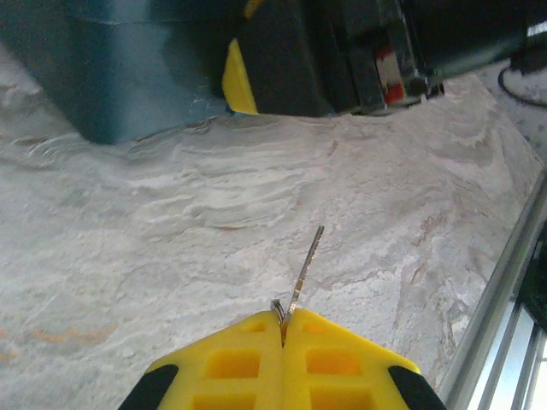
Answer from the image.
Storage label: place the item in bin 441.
Operator: Find how much deeper pixel (401, 284) is than pixel (285, 290) in this image. [inches] Return JSON.
Robot: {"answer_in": 2.2}
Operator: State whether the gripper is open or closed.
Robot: Closed, with its fingertips together
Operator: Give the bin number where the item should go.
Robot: Bin 441
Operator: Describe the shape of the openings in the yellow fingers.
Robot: The openings are roughly rectangular with rounded corners.
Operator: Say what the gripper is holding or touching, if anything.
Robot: It is holding a thin, silvery metal object that looks like a small key.
Operator: Looking at this photo, would you say the blue box at pixel (129, 77) is nearer to the camera than the metal rail at pixel (500, 291)? Return JSON.
Robot: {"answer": true}
Operator: Depth reading at pixel (349, 288), in inches? Return JSON.
Robot: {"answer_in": 9.5}
Operator: Say which is nearer to the lens: the spot at pixel (257, 72) or pixel (463, 260). Return JSON.
Robot: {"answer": "spot at pixel (257, 72)"}
